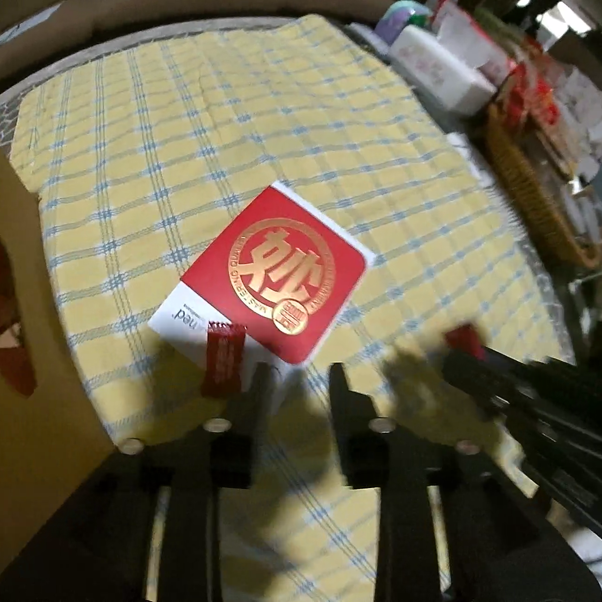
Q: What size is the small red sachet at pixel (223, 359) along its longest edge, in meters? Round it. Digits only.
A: 0.05
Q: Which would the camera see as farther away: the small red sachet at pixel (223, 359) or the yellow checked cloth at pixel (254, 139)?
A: yellow checked cloth
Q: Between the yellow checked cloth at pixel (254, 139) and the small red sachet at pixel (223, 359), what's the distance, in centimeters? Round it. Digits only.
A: 19
